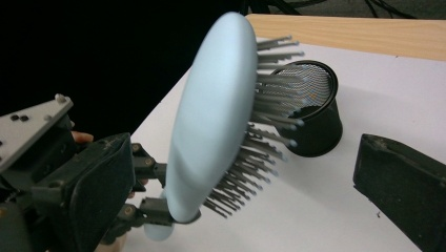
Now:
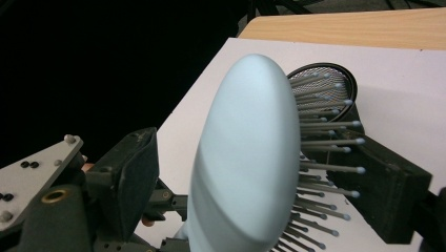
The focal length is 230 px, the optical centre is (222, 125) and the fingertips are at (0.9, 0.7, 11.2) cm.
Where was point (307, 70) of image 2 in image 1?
[293, 66]
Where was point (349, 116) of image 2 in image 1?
[328, 111]
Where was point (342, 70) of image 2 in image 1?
[326, 68]
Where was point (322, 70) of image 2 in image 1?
[307, 67]
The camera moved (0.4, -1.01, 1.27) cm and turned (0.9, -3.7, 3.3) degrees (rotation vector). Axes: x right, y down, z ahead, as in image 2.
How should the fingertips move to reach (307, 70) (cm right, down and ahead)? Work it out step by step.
Same point in image 1: (293, 66)
Lens distortion: small
Corrected for the turn = (293, 66) rotated by (-0.9, 3.7, -3.3) degrees = (306, 64)
Disparity in y = 64 − 70 = -6 px, too small to triangulate
Estimated depth ≈ 26.5 cm
Right of the camera = (x − centre x) × depth / focal length = (307 − 222) × 26.5 / 230 = 9.8 cm
Down from the camera = (y − centre y) × depth / focal length = (70 − 125) × 26.5 / 230 = -6.3 cm
From the fingertips = (right, down, depth) − fingertips = (9.8, -6.3, 26.5) − (0.9, 0.7, 11.2) = (8.9, -7.0, 15.3) cm
Would the fingertips close on that exact spot? no
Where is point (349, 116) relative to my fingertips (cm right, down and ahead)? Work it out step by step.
Same point in image 1: (328, 111)
Lens distortion: small
Corrected for the turn = (328, 111) rotated by (-0.9, 3.7, -3.3) degrees = (346, 108)
Disparity in y = 108 − 116 = -8 px, too small to triangulate
Estimated depth ≈ 22.3 cm
Right of the camera ≈ 12.5 cm
Down from the camera ≈ -0.9 cm
From the fingertips = (right, down, depth) − fingertips = (12.5, -0.9, 22.3) − (0.9, 0.7, 11.2) = (11.6, -1.6, 11.1) cm
Would the fingertips close on that exact spot? no
